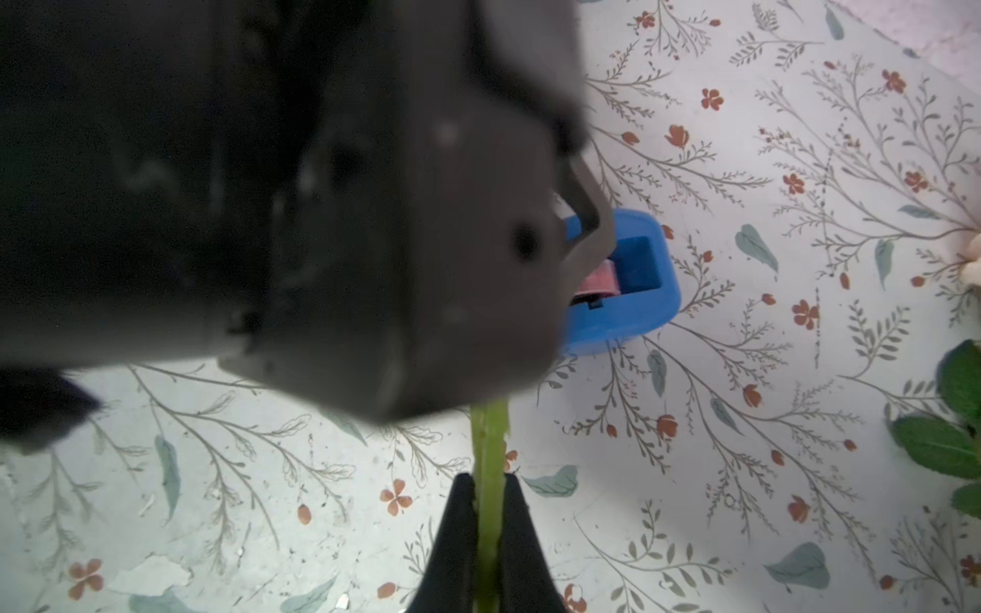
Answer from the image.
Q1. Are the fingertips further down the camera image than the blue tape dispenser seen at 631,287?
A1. Yep.

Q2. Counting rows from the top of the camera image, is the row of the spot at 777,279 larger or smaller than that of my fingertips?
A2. Smaller.

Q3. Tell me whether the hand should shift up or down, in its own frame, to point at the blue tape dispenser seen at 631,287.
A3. Up.

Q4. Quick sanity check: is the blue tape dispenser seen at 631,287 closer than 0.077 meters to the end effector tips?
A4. Nope.

